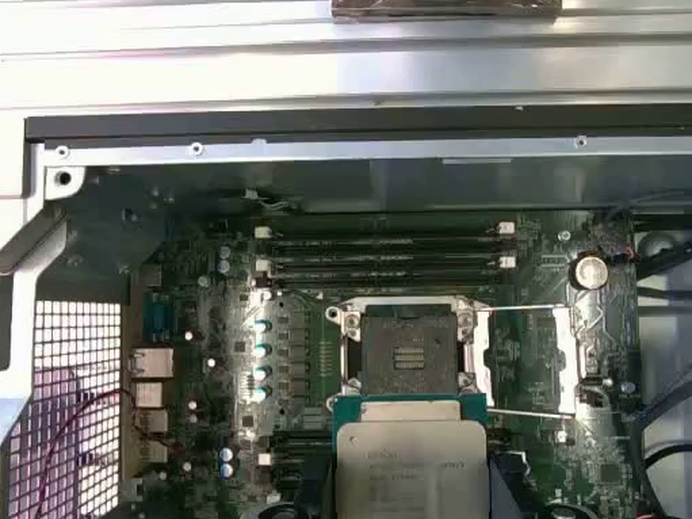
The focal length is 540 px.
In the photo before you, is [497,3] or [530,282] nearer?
[530,282]

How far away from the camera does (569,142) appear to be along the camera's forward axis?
0.188 m

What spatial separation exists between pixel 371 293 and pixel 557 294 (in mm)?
116

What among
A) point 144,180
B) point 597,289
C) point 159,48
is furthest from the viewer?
point 159,48

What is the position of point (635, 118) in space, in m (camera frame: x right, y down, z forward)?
(0.104, -0.050, 0.186)

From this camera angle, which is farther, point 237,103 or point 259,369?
point 237,103

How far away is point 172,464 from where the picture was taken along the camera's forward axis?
332 millimetres

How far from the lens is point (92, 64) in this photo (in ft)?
1.252

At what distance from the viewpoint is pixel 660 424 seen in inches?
12.89

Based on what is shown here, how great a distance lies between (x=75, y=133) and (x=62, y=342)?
0.346 ft

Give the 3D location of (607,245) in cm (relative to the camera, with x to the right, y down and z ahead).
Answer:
(16.4, -0.9, 32.8)

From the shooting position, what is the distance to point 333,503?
150 millimetres

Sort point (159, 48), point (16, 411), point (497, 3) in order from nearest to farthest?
point (16, 411)
point (497, 3)
point (159, 48)

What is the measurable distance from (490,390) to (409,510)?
0.612 ft

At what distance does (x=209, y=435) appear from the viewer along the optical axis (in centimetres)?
33.4

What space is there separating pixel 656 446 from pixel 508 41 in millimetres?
283

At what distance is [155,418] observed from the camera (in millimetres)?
324

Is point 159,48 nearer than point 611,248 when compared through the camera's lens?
No

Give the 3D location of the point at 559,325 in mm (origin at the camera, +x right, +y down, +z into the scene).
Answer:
(133, 41, 325)

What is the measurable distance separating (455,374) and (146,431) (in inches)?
7.39

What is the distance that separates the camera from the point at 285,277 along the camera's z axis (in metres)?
0.338

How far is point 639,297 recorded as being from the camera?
0.337m

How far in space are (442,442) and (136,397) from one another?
224 millimetres
